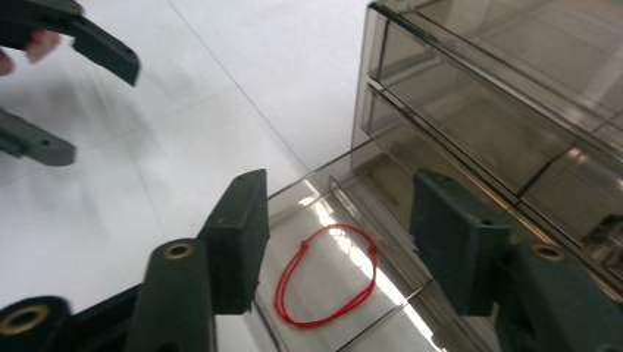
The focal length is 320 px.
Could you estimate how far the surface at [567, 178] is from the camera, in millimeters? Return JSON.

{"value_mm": 87}

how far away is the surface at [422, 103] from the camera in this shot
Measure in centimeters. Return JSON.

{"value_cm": 12.3}

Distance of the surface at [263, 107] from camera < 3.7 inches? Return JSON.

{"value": false}

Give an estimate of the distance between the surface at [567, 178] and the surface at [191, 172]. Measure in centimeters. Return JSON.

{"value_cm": 18.7}

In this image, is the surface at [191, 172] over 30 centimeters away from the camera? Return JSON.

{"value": false}

